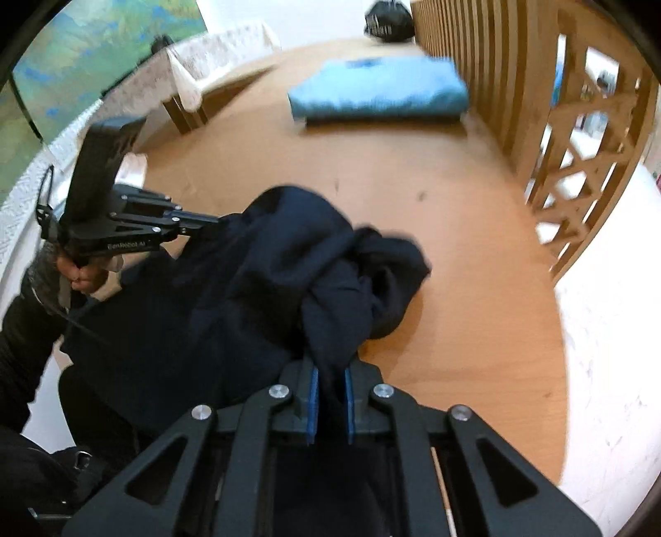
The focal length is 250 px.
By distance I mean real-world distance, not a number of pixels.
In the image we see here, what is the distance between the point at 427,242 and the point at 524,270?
0.108 m

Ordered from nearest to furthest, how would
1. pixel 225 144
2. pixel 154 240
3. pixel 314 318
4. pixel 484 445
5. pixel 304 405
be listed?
pixel 484 445, pixel 304 405, pixel 314 318, pixel 154 240, pixel 225 144

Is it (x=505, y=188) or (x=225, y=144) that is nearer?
(x=505, y=188)

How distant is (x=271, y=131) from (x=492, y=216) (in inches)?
17.72

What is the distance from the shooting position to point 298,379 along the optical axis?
0.287 ft

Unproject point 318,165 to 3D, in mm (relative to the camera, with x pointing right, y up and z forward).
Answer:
(-16, 163, 352)

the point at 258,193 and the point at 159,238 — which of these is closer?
the point at 159,238

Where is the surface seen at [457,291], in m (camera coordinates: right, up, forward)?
(0.116, -0.014, 0.209)

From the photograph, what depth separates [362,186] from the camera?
1.001ft

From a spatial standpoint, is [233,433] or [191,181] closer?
[233,433]

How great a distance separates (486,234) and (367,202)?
0.141 metres

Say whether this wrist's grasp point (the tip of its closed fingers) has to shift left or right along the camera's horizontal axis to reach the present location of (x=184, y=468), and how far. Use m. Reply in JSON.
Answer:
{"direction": "left", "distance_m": 0.037}

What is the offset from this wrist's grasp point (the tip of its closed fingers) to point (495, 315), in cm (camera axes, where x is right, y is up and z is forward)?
(14.5, 0.2, 5.9)

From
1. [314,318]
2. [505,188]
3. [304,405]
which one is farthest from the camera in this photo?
[505,188]

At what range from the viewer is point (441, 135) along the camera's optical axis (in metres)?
0.332

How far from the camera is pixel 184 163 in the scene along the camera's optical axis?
1.682 feet

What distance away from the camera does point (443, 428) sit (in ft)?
0.205

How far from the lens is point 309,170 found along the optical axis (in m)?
0.351

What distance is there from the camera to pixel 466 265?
219mm

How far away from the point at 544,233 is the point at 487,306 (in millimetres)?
127

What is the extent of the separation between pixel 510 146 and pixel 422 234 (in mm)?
202

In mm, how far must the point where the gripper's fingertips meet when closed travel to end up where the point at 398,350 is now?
92

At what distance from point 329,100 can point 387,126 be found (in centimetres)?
11.2

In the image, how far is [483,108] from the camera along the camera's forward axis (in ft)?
0.983

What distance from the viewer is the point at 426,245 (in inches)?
9.46

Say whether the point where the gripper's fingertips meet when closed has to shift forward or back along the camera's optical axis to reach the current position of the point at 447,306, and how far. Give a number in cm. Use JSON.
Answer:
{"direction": "forward", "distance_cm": 7.6}

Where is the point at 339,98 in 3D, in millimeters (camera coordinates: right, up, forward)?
(18, 310, 366)
